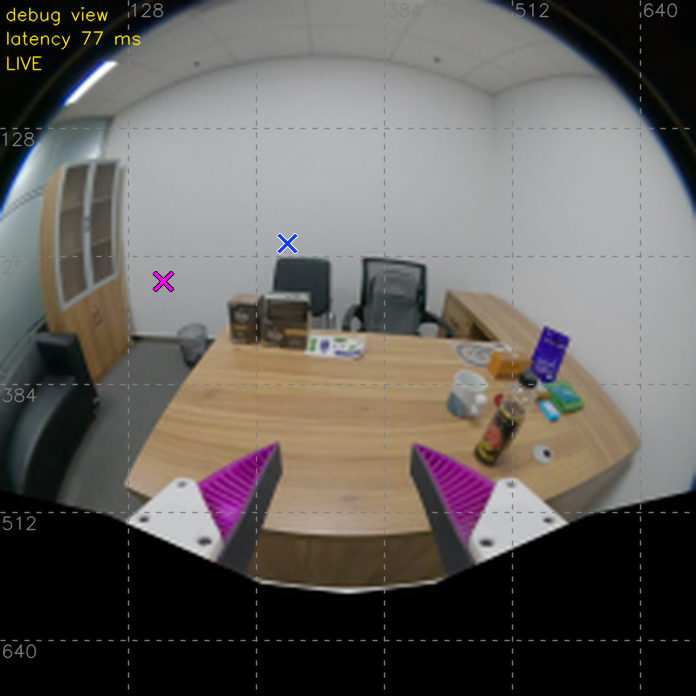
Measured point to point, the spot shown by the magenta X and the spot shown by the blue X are 116.0 centimeters apart.
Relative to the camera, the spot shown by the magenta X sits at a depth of 186.5 centimeters.
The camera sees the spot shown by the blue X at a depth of 183.0 centimeters.
